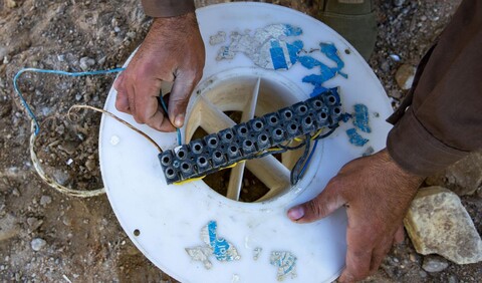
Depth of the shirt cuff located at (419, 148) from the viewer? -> 29.5 inches
